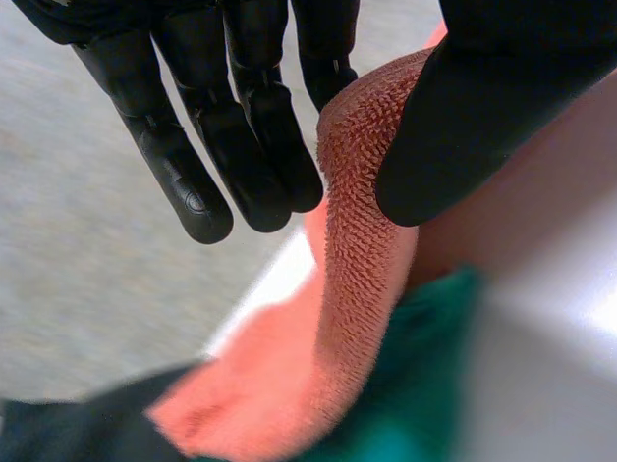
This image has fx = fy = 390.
the spot at pixel (64, 379) distance from viewpoint (cm): 57.7
the spot at pixel (220, 269) z distance from camera (cm): 63.5
camera depth of the spot at pixel (397, 12) (cm): 69.8
viewer distance to the spot at pixel (69, 330) (cm): 57.5
range to the spot at pixel (75, 210) (cm): 56.7
camera depth of the spot at pixel (134, 164) (cm): 58.7
